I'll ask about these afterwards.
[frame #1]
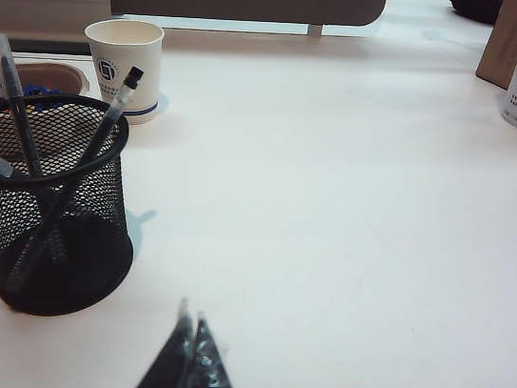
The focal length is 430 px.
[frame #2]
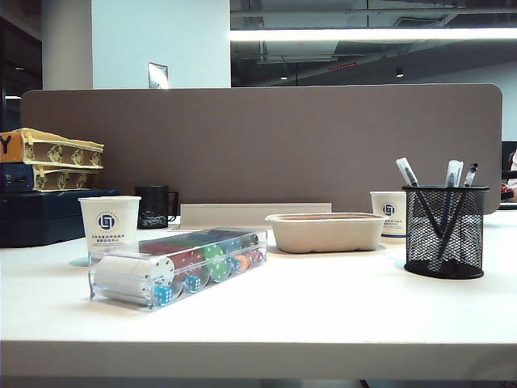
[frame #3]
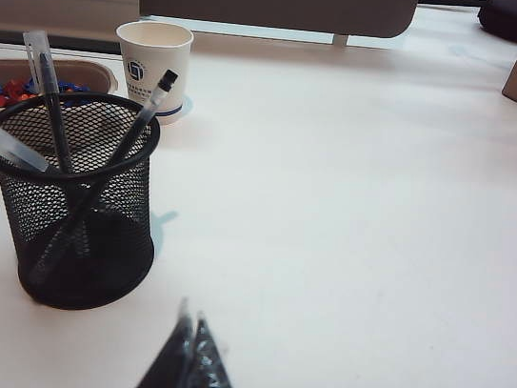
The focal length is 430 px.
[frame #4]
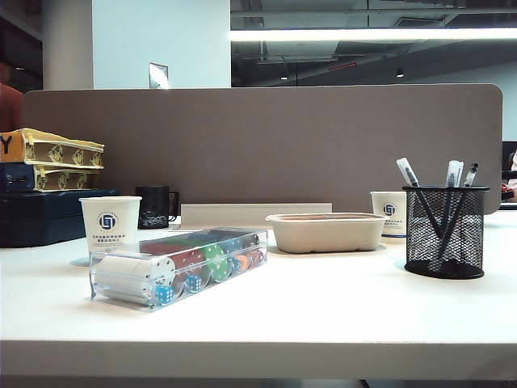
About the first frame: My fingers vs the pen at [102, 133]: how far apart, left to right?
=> Left by 66 millimetres
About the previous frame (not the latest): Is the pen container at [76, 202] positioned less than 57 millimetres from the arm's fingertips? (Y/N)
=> N
